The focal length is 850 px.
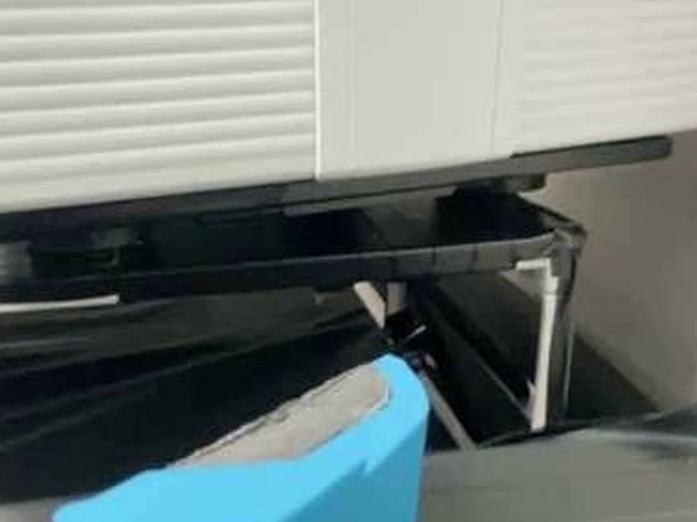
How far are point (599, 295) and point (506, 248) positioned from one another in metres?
0.17

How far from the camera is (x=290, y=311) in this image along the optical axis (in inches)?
28.26

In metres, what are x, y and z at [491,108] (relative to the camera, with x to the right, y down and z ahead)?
(0.053, -0.057, 0.327)

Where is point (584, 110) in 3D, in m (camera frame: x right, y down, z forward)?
(0.092, -0.059, 0.346)

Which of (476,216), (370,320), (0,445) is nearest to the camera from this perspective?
(476,216)

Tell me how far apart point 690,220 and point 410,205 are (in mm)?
138

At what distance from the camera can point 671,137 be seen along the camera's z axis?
405 millimetres

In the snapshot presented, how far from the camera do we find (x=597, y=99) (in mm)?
346

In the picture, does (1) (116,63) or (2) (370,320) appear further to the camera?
(2) (370,320)

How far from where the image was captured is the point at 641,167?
0.46m

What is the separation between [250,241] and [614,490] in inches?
8.48

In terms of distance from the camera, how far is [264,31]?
0.28 metres

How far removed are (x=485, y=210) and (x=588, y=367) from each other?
140 mm

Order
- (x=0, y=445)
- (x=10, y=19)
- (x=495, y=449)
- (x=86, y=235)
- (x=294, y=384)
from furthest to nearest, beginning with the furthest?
1. (x=294, y=384)
2. (x=0, y=445)
3. (x=86, y=235)
4. (x=10, y=19)
5. (x=495, y=449)

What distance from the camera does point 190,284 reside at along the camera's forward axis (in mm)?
350

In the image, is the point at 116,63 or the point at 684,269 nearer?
the point at 116,63

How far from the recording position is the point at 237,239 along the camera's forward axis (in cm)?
37.3

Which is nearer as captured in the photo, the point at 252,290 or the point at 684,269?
the point at 252,290

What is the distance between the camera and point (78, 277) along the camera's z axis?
34.3 cm

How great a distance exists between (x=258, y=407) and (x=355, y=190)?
11.19 inches

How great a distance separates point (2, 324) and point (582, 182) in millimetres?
474

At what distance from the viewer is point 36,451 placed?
535 mm

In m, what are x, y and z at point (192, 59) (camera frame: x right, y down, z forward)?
(-0.051, -0.066, 0.277)
